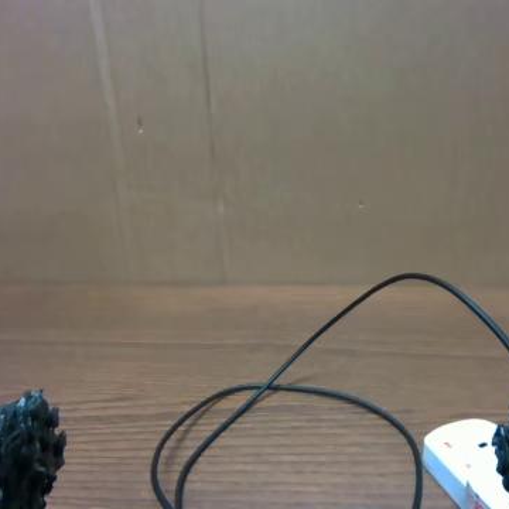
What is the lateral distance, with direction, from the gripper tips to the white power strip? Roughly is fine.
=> right: 12 cm
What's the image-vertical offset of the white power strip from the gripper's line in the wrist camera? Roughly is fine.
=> down: 19 cm
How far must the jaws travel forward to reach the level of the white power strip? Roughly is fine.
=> 16 cm
